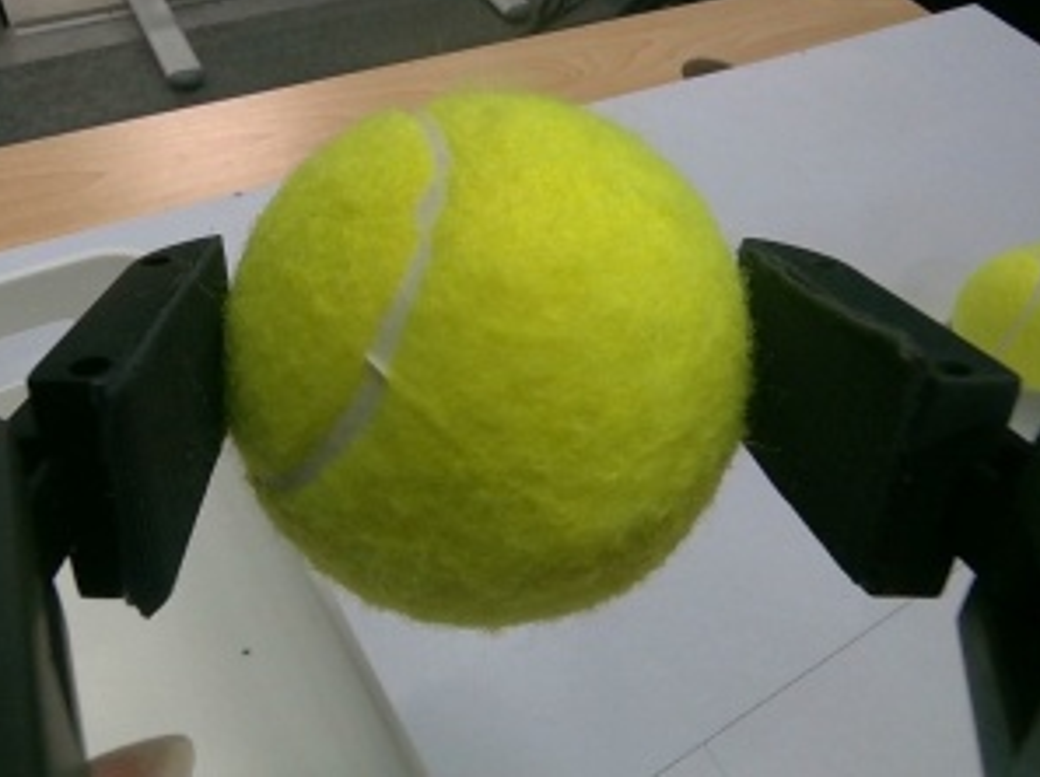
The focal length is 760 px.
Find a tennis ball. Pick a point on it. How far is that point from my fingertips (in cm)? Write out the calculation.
Where the fingertips would meet: pixel (464, 324), depth ≈ 10.8 cm
Tennis ball: pixel (488, 330), depth ≈ 7.9 cm
Ahead = object depth − fingertip depth = 7.9 − 10.8 = -2.9 cm
Right of the fingertips ≈ 0.1 cm
Down from the fingertips ≈ 0.2 cm
Straight-line distance = √(ahead² + right² + down²) = √((-2.9)² + 0.1² + 0.2²) = 2.9 cm
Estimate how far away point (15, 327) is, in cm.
22.3
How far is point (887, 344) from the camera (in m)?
0.080
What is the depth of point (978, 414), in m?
0.075
